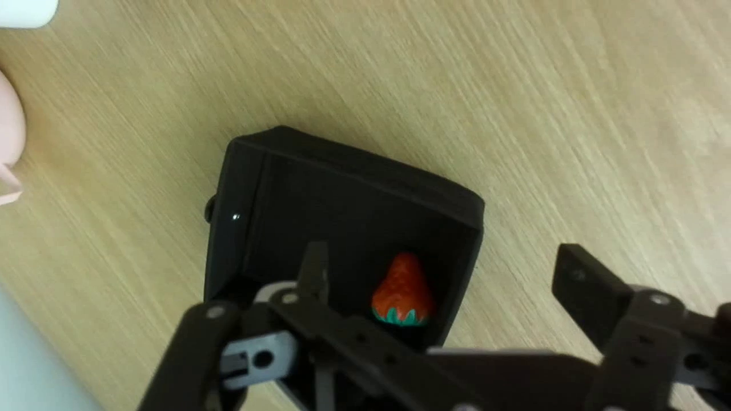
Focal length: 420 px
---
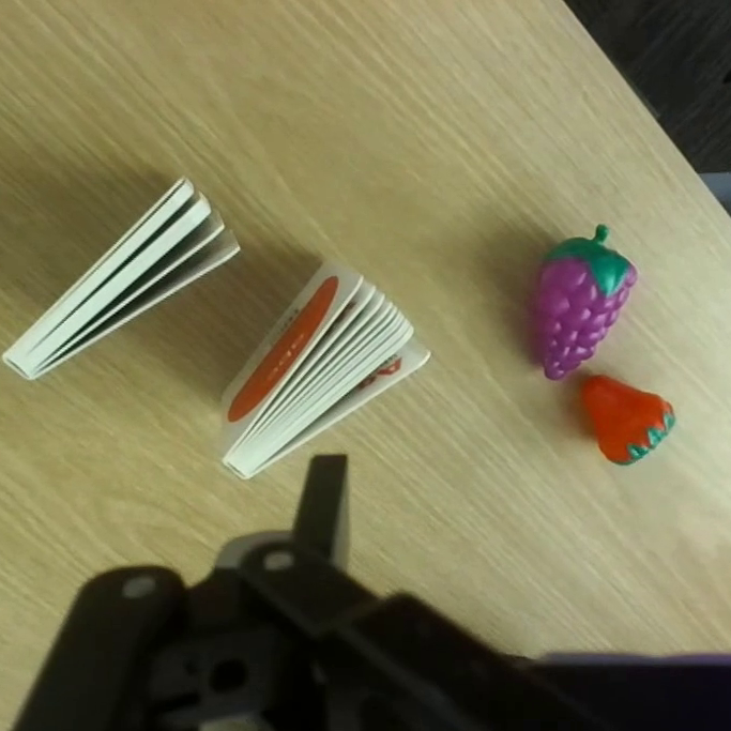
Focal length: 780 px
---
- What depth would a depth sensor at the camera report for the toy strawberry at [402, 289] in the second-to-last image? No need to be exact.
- The toy strawberry at [402, 289] in the second-to-last image sits about 30 cm away.
